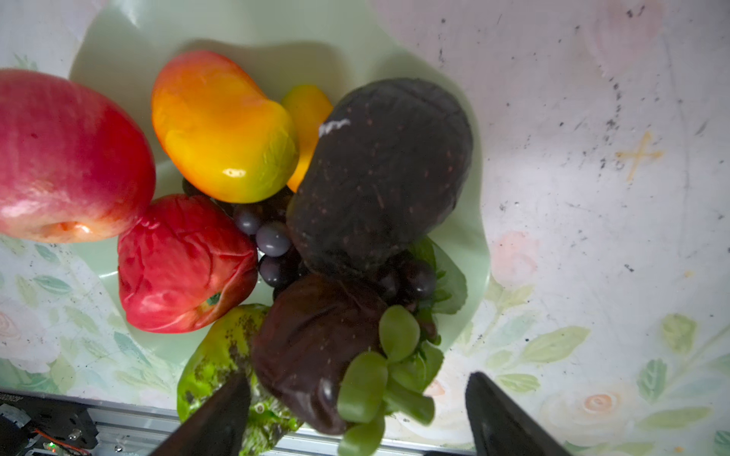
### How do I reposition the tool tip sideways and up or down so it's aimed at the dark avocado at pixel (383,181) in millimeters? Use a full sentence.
Pointing the fingers straight at the dark avocado at pixel (383,181) calls for a shift of 11mm to the right and 64mm up.

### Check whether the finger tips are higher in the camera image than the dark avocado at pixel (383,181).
No.

